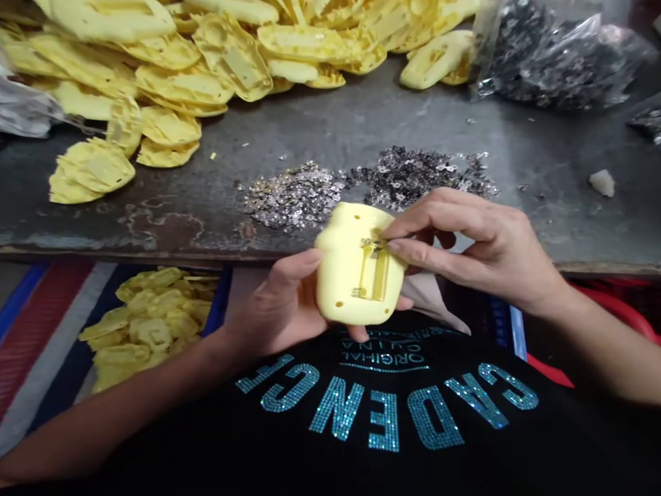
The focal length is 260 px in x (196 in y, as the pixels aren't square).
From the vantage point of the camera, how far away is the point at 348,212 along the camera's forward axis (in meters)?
0.187

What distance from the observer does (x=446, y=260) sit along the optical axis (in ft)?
0.517

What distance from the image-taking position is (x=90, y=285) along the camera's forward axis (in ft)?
2.865

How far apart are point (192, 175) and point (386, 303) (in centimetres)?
36.4

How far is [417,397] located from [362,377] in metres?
0.036

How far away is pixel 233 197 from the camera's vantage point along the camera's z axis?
0.365 metres

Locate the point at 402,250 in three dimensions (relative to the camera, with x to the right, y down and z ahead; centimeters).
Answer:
(4.9, 0.2, 16.9)

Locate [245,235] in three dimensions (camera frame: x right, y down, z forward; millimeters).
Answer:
(-101, -20, 339)

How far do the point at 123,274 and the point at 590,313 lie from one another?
112.1 centimetres

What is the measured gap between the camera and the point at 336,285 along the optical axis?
6.47 inches

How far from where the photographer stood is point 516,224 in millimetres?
132

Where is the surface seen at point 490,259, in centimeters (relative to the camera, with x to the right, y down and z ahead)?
(9.7, 0.9, 14.4)

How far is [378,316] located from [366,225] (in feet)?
0.275

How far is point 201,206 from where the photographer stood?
369 millimetres

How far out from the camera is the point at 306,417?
0.450 feet

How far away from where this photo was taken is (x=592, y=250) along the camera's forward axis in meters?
0.259
